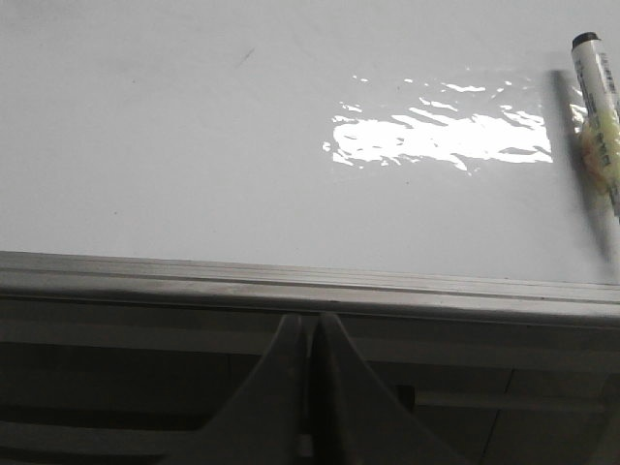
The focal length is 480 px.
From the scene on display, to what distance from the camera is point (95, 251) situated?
25.8cm

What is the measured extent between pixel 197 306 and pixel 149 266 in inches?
1.30

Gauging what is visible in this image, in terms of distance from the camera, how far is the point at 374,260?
0.850 feet

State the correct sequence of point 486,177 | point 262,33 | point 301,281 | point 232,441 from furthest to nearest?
point 262,33, point 486,177, point 301,281, point 232,441

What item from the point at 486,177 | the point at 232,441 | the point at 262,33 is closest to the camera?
the point at 232,441

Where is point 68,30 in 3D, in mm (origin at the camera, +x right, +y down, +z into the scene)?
(-147, -111, 293)

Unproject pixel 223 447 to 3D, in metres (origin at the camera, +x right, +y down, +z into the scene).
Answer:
(-0.011, 0.030, 0.062)

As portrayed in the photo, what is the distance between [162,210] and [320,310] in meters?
0.103

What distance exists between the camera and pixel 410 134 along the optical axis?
0.279 meters

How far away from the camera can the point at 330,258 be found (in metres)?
0.259

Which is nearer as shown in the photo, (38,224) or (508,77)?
(38,224)

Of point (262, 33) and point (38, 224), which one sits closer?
point (38, 224)

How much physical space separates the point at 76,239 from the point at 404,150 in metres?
0.189

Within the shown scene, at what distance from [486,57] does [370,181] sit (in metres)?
0.107

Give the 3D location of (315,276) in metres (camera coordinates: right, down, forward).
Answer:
(0.003, 0.034, 0.253)

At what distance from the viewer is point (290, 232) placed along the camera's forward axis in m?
0.263

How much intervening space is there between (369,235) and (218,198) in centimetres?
8.7

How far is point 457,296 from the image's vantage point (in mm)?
250

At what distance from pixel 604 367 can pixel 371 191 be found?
167 millimetres

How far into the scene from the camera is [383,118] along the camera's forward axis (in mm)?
282

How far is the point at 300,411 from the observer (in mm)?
80

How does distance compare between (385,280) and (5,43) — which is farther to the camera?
(5,43)

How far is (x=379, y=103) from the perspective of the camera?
0.284m
